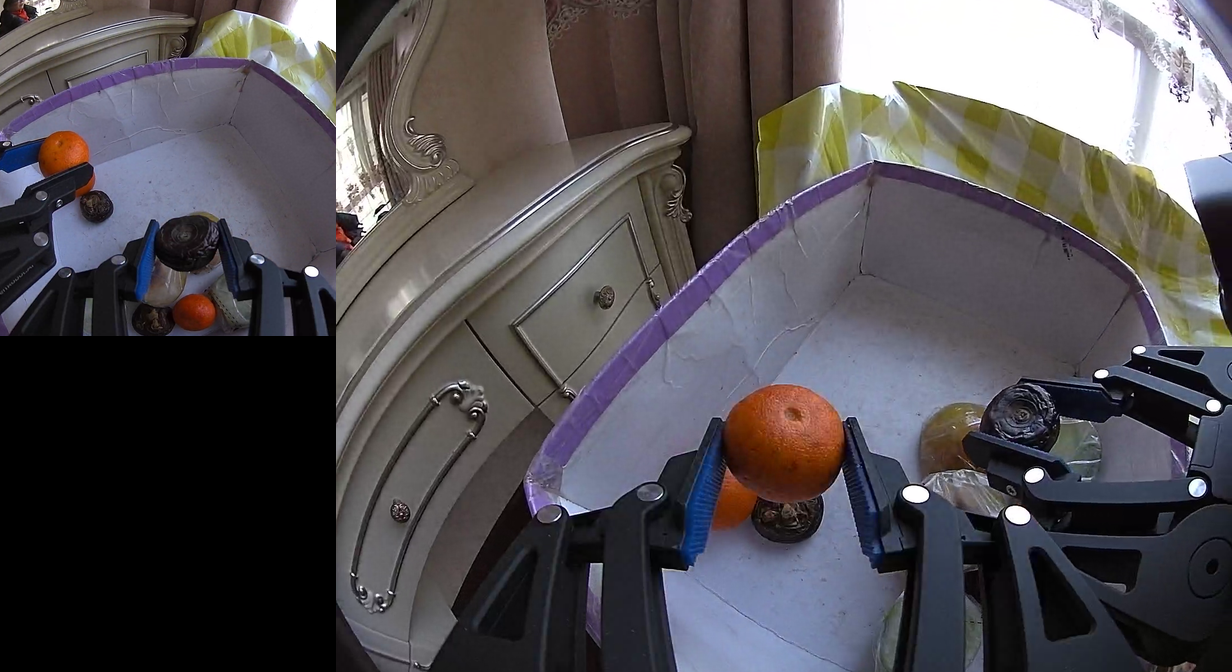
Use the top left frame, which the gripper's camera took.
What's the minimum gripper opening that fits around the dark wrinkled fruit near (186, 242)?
Maybe 4 cm.
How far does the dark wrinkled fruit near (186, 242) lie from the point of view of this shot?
Somewhere near 10 cm.
